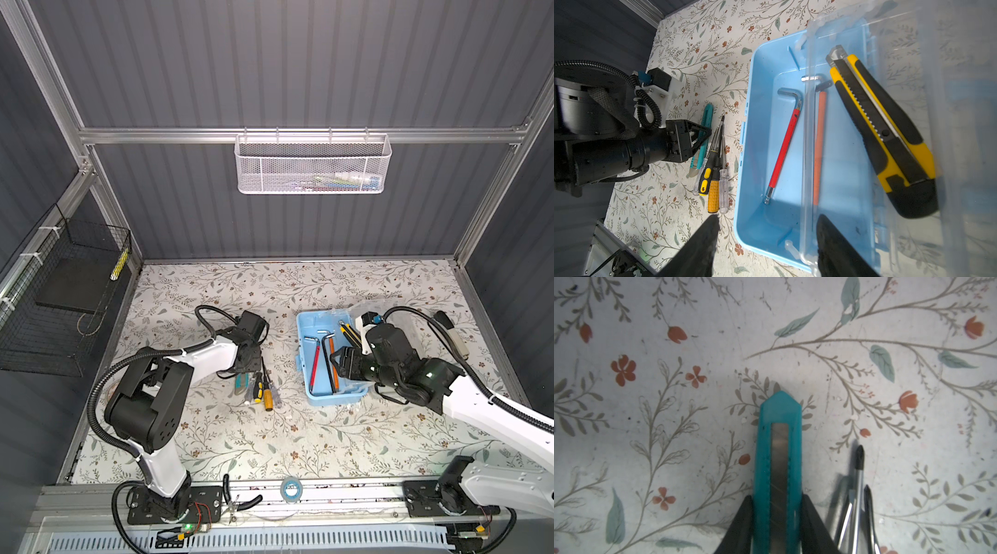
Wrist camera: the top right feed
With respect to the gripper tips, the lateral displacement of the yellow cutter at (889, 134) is 103 millimeters right.
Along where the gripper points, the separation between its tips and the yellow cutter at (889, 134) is 53 millimeters.
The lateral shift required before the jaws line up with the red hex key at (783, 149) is 29 millimeters right.
